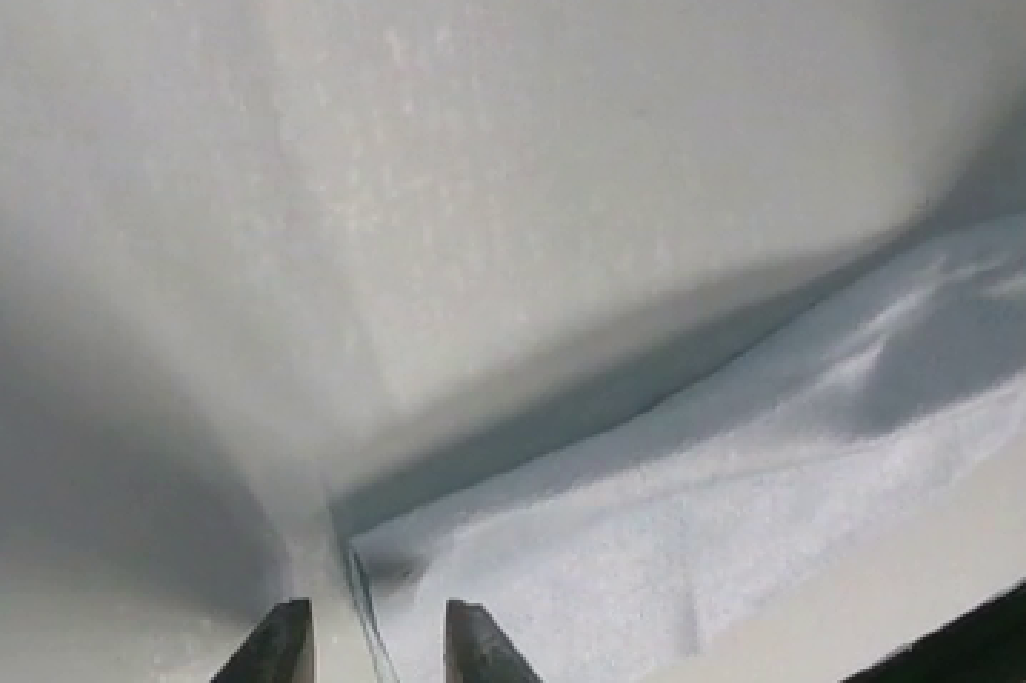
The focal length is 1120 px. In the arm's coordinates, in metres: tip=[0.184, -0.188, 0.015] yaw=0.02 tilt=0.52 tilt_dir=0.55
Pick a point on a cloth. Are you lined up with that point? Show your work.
Cloth: pixel (621, 547)
Spot straight below the gripper: (348, 567)
Offset right in the image ≈ 0.047 m
Offset up in the image ≈ -0.014 m
Image right, in the arm's axes = (cos(yaw), sin(yaw)) = (cos(0.02), sin(0.02)) = (1.000, 0.020)
Image up, in the arm's axes = (-sin(yaw), cos(yaw)) = (-0.020, 1.000)
Move = offset right * image right + offset up * image up = 0.047 * (1.000, 0.020) + (-0.014) * (-0.020, 1.000) = (0.047, -0.013) m
Goal = tip + move = (0.184, -0.188) + (0.047, -0.013) = (0.231, -0.201) m
Length of the move = sqrt(0.047^2 + (-0.013)^2) = 0.049 m
Lined up (within 0.02 m)? 0.049 >= 0.02, so no
